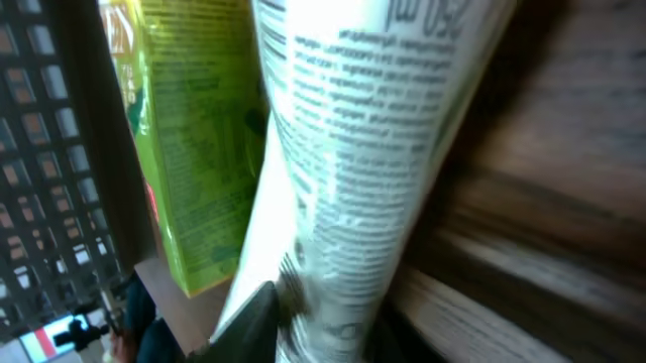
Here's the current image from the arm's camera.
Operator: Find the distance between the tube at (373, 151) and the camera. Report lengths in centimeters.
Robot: About 5.7 cm.
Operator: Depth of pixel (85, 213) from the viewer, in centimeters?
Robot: About 33.4 cm.
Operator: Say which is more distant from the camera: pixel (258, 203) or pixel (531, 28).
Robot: Pixel (258, 203).
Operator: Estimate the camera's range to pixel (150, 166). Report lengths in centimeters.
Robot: About 10.2 cm.
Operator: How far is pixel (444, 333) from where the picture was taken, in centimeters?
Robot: About 10.1 cm.
